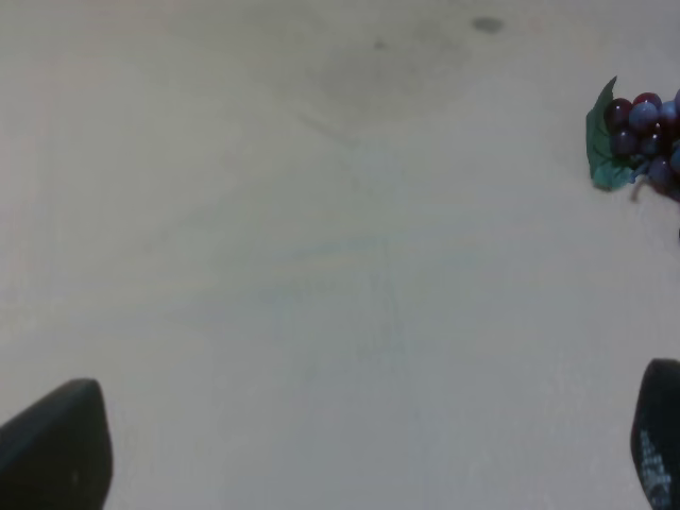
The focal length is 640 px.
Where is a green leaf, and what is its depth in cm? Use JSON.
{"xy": [610, 172], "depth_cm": 45.1}
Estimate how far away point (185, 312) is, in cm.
38.9
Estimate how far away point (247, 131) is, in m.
0.466
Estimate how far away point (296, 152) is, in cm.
45.7
